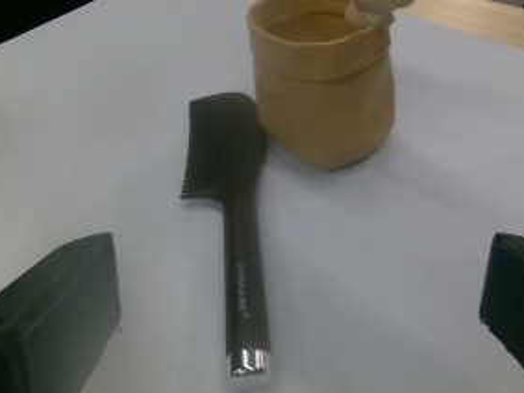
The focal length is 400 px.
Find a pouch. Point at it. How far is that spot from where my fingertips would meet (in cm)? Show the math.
Where the fingertips would meet: at (294, 245), depth ≈ 11.2 cm
Pouch: at (324, 84), depth ≈ 19.9 cm
Forward = object depth - fingertip depth = 19.9 - 11.2 = 8.7 cm
Right of the fingertips ≈ 2.2 cm
Down from the fingertips ≈ -7.4 cm
Straight-line distance = √(forward² + right² + down²) = √(8.7² + 2.2² + (-7.4)²) = 11.6 cm
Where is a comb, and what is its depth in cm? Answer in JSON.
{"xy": [236, 243], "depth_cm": 19.9}
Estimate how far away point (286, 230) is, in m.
0.219
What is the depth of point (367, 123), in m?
0.220
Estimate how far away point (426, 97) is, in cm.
27.1
